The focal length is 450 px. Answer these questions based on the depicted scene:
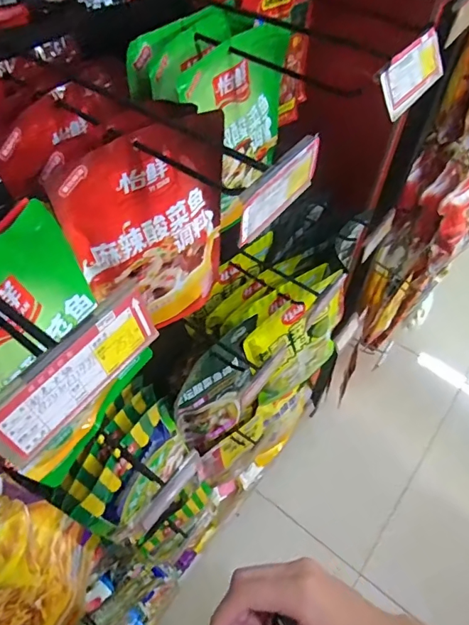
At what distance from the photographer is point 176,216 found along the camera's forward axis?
476mm

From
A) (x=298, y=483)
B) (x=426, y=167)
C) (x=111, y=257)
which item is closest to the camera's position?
(x=111, y=257)

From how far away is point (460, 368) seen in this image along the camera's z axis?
2.008 meters

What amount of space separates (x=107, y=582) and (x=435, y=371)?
1.354 m

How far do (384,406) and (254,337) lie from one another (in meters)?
1.285

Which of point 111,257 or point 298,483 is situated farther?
point 298,483

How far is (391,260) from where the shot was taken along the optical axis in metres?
1.261

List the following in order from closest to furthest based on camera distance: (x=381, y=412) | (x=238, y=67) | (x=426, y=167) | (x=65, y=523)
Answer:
1. (x=65, y=523)
2. (x=238, y=67)
3. (x=426, y=167)
4. (x=381, y=412)

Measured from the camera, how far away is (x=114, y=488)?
0.572m

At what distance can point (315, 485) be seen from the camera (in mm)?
1654

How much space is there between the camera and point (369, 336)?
1111 millimetres

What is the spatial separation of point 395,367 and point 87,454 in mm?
1484

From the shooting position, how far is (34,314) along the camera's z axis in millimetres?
369

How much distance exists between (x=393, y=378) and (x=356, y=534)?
603 mm

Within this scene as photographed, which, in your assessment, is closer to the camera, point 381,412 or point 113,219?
point 113,219

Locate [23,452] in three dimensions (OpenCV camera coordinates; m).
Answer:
(-0.103, 0.069, 0.219)

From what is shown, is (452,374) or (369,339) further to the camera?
(452,374)

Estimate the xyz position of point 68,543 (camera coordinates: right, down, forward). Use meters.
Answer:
(-0.147, 0.205, 0.396)

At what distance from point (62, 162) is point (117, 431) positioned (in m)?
0.359

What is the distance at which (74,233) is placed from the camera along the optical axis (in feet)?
1.385

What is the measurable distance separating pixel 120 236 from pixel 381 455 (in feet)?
5.356

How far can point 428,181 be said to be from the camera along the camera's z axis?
2.829ft

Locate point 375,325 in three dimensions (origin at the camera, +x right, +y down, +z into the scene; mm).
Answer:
(343, 32, 1085)
